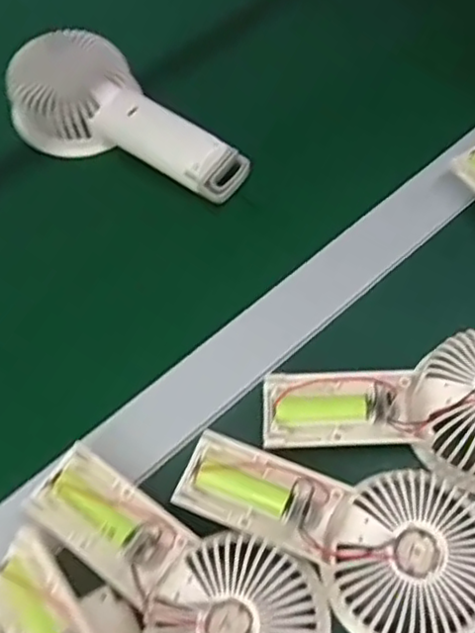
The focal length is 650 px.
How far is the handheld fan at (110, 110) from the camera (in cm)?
44.6
